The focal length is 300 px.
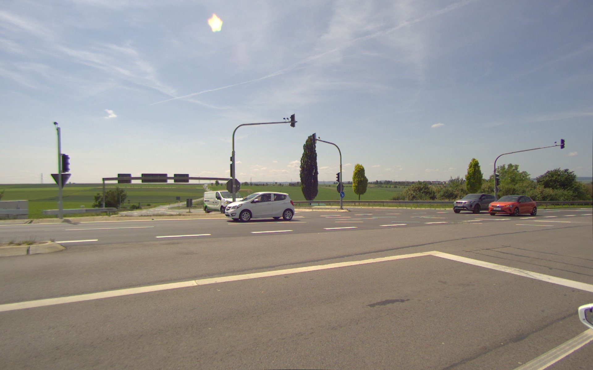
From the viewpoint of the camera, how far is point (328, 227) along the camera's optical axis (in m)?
11.7

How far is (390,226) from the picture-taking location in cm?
1225

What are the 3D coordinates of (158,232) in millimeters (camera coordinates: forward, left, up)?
(9462, 4363, -1367)

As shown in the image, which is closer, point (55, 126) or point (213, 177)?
point (55, 126)

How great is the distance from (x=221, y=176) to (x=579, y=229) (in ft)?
206

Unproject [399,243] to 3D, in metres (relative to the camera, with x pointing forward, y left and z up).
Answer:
(8.25, -2.72, -1.46)

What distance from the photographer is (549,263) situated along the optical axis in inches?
245

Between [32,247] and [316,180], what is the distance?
4577 centimetres

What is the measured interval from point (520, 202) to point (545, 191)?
31.4 metres

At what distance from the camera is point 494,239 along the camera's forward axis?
9.11 meters

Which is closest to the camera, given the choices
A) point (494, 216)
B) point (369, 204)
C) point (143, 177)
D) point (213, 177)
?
point (494, 216)

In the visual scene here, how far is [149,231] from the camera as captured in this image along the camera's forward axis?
32.5ft

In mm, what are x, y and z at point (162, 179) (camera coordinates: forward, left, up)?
(62357, 28013, 1553)

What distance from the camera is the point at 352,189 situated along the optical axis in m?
44.1

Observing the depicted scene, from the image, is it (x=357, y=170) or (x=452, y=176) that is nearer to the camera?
(x=357, y=170)

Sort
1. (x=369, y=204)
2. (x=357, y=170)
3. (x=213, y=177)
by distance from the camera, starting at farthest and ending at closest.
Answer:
1. (x=213, y=177)
2. (x=357, y=170)
3. (x=369, y=204)

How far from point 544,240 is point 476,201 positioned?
681 inches

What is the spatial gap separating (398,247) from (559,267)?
3.11 m

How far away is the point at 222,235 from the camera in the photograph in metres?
8.82

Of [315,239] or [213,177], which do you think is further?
[213,177]

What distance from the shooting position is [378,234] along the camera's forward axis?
32.3 feet

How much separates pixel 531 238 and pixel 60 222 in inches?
701

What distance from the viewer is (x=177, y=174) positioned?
6284 centimetres
